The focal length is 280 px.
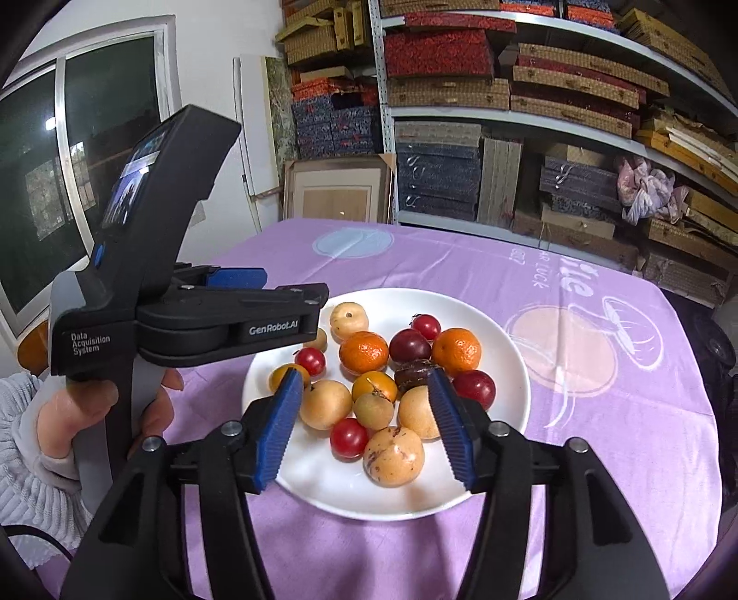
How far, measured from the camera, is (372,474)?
16.9cm

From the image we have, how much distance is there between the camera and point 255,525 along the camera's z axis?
0.516 feet

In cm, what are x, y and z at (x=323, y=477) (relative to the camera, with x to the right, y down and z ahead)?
(-3.1, 13.2, 18.5)

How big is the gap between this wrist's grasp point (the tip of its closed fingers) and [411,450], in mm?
80

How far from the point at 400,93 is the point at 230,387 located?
1.255 m

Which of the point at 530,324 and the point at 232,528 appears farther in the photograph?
the point at 530,324

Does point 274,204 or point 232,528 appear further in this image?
point 274,204

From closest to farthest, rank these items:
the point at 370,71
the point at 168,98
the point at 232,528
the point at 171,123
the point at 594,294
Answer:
the point at 232,528, the point at 171,123, the point at 594,294, the point at 168,98, the point at 370,71

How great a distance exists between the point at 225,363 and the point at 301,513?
20.3cm

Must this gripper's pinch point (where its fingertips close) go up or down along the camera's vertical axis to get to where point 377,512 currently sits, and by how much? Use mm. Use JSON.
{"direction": "down", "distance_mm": 95}

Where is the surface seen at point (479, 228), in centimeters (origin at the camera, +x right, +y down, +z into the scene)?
(51.6, -34.0, 117.2)

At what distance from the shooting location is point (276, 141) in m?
1.362

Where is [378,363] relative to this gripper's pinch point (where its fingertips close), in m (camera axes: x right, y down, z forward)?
(0.011, 0.016, 0.120)

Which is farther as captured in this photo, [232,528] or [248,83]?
[248,83]

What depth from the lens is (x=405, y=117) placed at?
1075mm

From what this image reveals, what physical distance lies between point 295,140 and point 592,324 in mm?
1694

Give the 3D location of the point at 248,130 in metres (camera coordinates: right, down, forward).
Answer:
(-0.605, -0.907, 1.194)

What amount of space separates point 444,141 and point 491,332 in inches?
43.06

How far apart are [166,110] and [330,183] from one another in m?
0.951

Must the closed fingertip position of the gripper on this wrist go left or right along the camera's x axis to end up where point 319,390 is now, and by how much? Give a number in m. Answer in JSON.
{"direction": "left", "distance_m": 0.035}

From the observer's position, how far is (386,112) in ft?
3.529

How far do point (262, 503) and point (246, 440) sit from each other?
16.0 centimetres

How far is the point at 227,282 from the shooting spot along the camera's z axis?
19.6 centimetres

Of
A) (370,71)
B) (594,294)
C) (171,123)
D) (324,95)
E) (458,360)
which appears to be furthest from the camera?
(370,71)

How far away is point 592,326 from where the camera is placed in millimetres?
294

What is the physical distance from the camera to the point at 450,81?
32.83 inches

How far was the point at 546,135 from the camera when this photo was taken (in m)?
0.862
